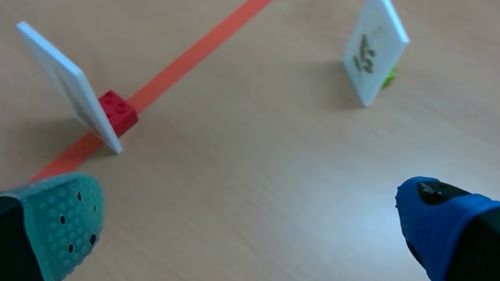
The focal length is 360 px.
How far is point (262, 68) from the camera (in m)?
0.379
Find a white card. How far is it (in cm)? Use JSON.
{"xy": [71, 82], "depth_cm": 24.7}
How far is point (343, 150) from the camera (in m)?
0.358
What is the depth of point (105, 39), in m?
0.370
